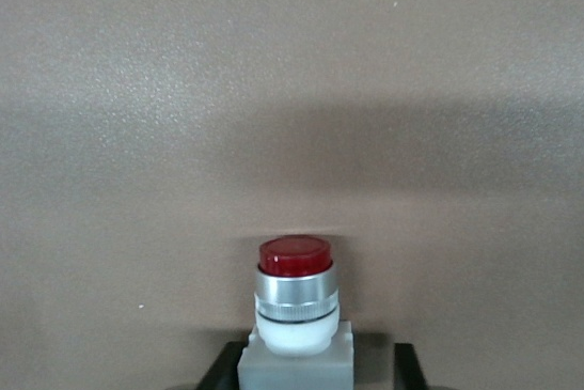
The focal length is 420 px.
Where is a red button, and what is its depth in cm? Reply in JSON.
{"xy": [295, 254], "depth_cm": 12.8}
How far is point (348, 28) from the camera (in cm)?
13.4
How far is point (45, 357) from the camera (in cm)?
15.6
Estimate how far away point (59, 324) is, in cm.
15.3
